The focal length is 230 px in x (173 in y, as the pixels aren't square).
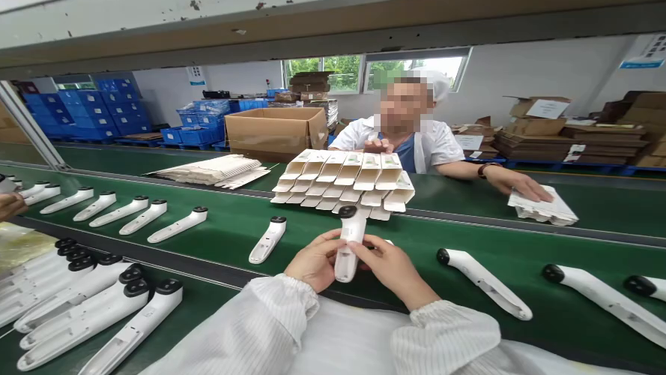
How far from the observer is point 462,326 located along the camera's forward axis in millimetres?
253

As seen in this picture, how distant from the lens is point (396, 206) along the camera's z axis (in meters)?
0.570

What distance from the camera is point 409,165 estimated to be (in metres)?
1.023

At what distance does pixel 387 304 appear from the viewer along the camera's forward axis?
1.172 feet

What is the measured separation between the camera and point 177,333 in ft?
0.971

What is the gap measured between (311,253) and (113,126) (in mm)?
5946

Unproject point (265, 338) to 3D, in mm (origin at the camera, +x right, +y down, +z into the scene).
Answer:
(-69, 205, 230)

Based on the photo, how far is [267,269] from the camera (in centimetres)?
42.1

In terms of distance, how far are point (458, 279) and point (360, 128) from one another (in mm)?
788

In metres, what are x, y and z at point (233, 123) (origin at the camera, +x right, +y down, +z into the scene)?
(-0.458, -0.391, 1.020)

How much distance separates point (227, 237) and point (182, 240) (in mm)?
100

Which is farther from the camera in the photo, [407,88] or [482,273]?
[407,88]

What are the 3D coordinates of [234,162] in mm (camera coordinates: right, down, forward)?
(-362, -121, 818)

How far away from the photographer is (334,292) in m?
0.373

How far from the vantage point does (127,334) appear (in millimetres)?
267

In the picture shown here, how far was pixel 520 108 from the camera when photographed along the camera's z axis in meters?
3.187

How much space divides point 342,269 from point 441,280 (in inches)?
7.79

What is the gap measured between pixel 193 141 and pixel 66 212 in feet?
12.179

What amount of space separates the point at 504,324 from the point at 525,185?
485 mm
